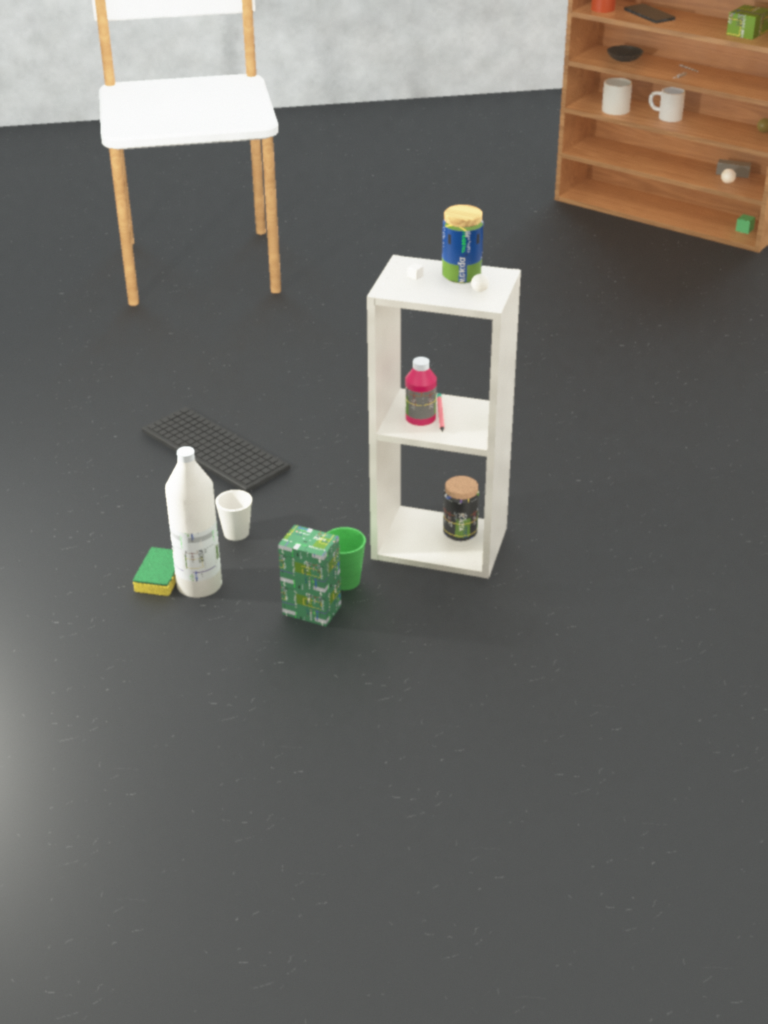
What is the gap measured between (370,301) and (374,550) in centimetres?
55.5

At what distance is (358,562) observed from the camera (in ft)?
8.973

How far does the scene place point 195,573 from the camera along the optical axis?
2.720 meters

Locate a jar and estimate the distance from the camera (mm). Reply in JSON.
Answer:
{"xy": [460, 508], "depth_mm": 2818}

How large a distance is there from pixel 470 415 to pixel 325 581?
1.412 feet

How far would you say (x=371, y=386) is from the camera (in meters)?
2.614

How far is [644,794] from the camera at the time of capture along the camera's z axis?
7.643ft

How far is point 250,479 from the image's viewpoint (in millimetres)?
3055

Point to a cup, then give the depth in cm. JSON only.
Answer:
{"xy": [350, 556], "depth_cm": 270.9}

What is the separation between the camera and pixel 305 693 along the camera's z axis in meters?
2.531

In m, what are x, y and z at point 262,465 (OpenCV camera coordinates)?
(-0.266, -0.102, 3.097)

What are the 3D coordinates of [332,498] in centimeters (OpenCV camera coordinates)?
(-11.0, -2.9, 302.3)

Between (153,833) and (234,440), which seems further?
(234,440)

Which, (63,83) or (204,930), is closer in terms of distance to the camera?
(204,930)

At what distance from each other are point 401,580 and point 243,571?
31.6cm

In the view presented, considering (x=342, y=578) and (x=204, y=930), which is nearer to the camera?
(x=204, y=930)

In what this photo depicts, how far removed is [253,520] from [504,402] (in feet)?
2.066

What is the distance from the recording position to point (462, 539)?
286.3 cm

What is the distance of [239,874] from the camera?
220.0 centimetres
